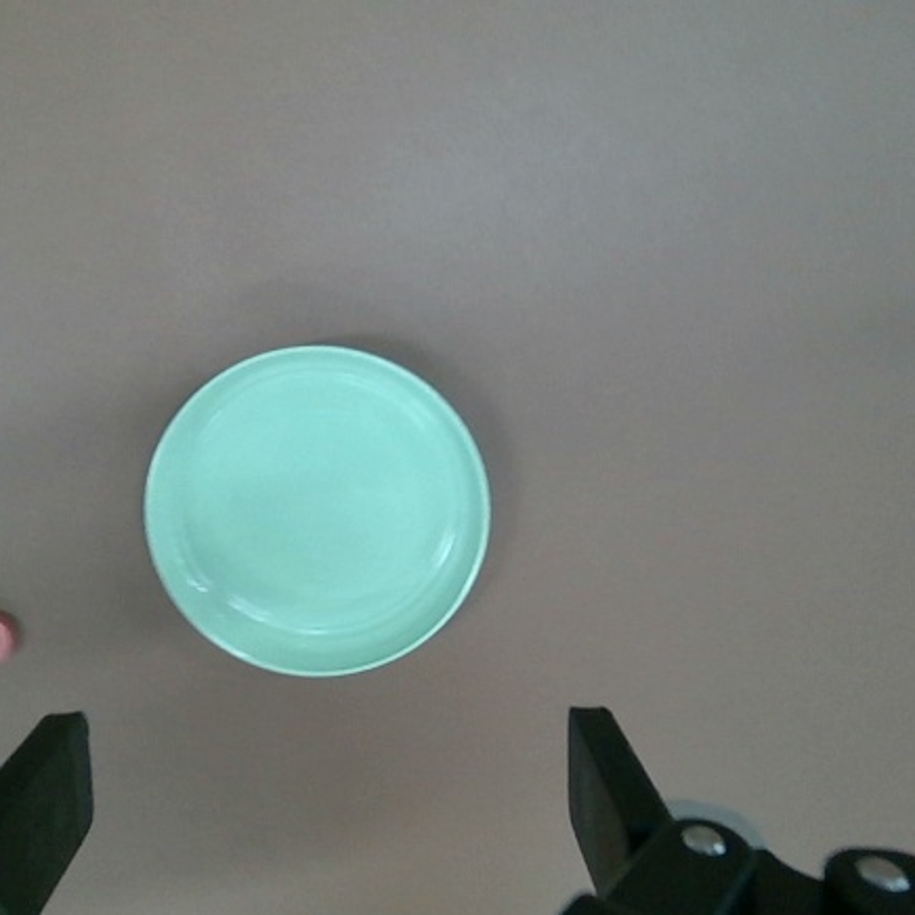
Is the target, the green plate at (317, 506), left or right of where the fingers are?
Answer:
I'm going with left.
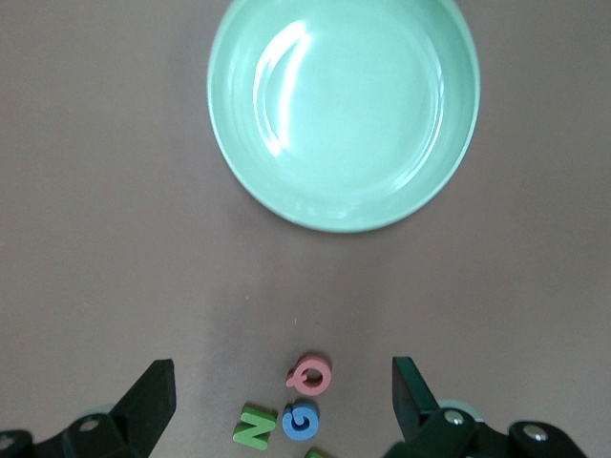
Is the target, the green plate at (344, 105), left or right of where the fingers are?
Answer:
I'm going with right.
